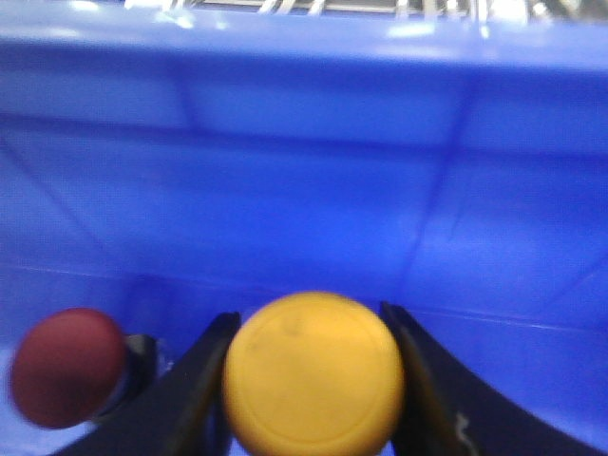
Would you say point (113,241) sits under 9cm away from the camera? Return a boolean.
Answer: false
Find the depth of the yellow button seen at (314,373). Tell me briefly.
Answer: I'd say 9.1cm.
Compare point (600,288) with point (14,403): which one is closer to the camera? Tell me briefly.
Answer: Point (14,403) is nearer the lens.
How far into the scene is point (335,362), counting from the camera? Tell me briefly.
Answer: 9.2cm, roughly.
